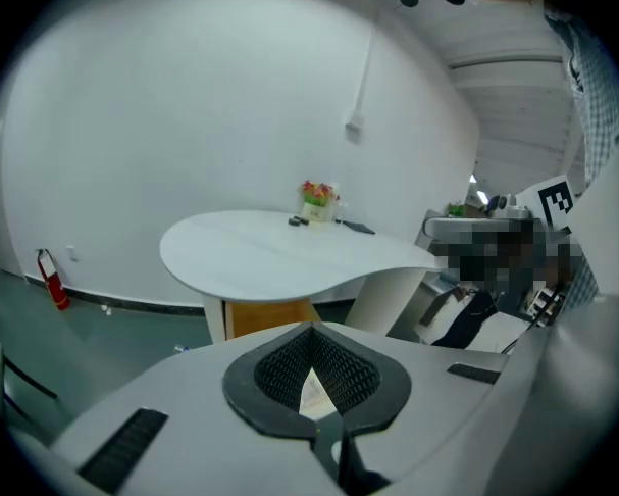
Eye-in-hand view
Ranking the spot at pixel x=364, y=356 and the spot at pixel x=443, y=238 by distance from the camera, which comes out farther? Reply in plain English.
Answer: I think the spot at pixel x=443, y=238.
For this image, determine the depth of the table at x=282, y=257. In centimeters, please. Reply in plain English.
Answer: The depth is 34.9 centimetres.
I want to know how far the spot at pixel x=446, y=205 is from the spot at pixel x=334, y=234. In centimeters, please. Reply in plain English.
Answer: About 151.1 centimetres, straight-line.
